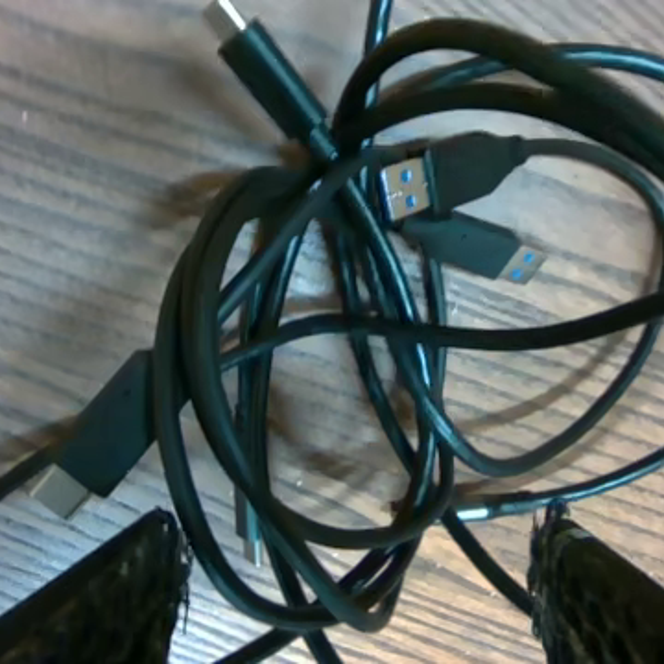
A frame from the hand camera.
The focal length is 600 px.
[request] What's the distance to the connector at (473, 246) from the camera position, in cm? Round it.
[reply] 17 centimeters
[request] How far do you have to raise or lower the gripper, in its own frame, to point straight at the connector at (473, 246), in cm? Round it.
[reply] up by 2 centimeters
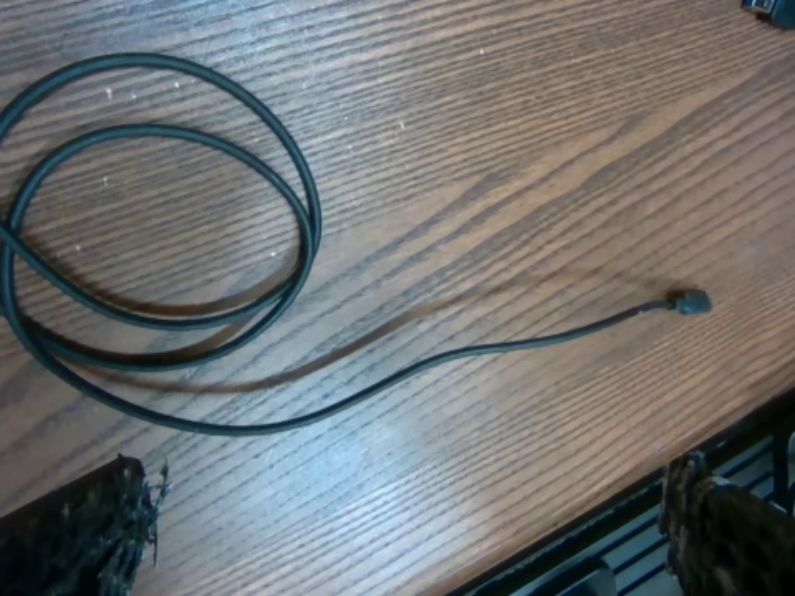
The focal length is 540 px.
[request] What's the distance to the small plug at (691, 303) from the camera position, in cm? Round it.
[reply] 28 centimeters
